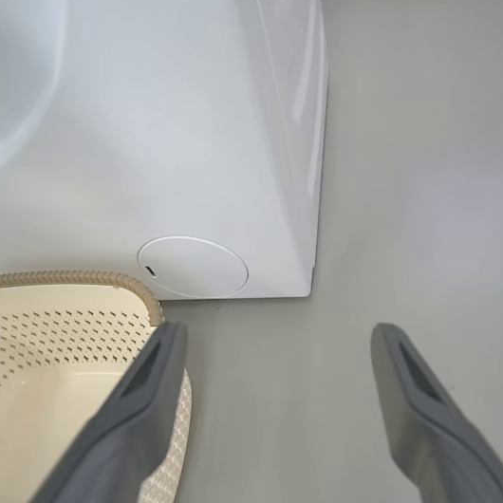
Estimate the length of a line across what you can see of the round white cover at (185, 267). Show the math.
Real size: about 9.9 cm
Edges: (141, 267), (246, 267)
Size in the image = 246 - 141 = 105 px
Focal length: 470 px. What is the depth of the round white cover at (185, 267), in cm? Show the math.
Depth = focal length * real size / size in the image = 470 * 9.9 / 105 = 44.3 cm
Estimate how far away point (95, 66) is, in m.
0.267
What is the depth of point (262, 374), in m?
0.433
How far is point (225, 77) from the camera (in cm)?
26.3
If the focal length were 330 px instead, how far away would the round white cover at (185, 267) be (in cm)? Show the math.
Depth = focal length * real size / size in the image = 330 * 9.9 / 105 = 31.1 cm
